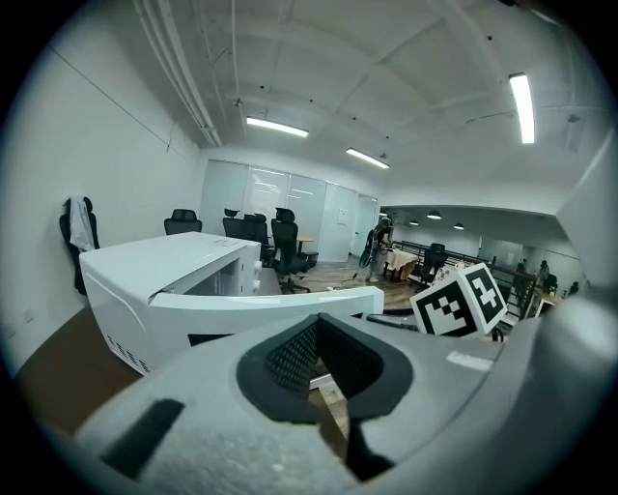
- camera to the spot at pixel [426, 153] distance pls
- I'd say 2.9 meters.
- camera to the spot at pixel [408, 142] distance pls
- I'd say 3.0 meters.
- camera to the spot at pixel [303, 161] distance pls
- I'd say 3.8 meters.
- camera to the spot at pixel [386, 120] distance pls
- I'd say 2.5 meters.
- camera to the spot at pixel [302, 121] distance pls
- I'd say 2.9 meters.
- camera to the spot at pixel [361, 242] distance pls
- I'd say 4.9 meters.
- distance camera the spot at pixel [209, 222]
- I'd estimate 3.2 meters.
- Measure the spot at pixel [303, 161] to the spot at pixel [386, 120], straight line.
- Straight line: 2.4 meters.
